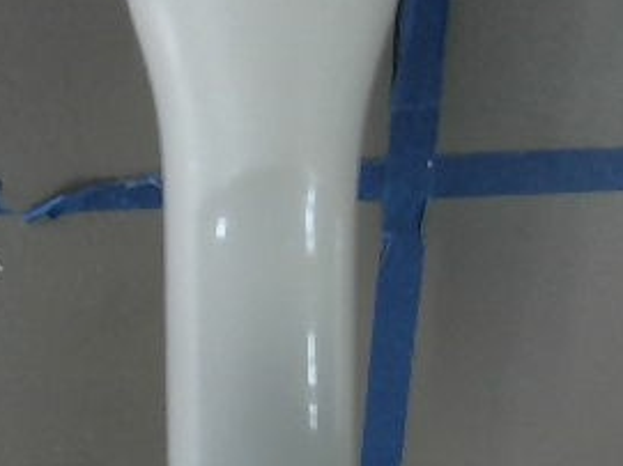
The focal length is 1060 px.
> How far away from the viewer does the surface at (412,421) sit (inches)?
9.9 inches
> How far off is the surface at (621,17) from whoever took this picture (inches)?
8.6 inches
> Is the separation between the surface at (10,95) and the camera under 15 inches? True or false?
true
> Compute the depth of the surface at (396,281) in camera coordinates. Give it in inches.
9.2 inches
> What is the Euclidean distance between the surface at (621,17) and the surface at (396,281) (inches)?
2.7 inches
> the depth at the surface at (405,8) (inches)?
8.2 inches
> What is the Euclidean distance between the surface at (10,95) and the surface at (109,221) (inches)?
1.3 inches
> If you measured straight from the surface at (412,421) to the surface at (405,8) with a ruler, what would you get (inches)?
3.8 inches
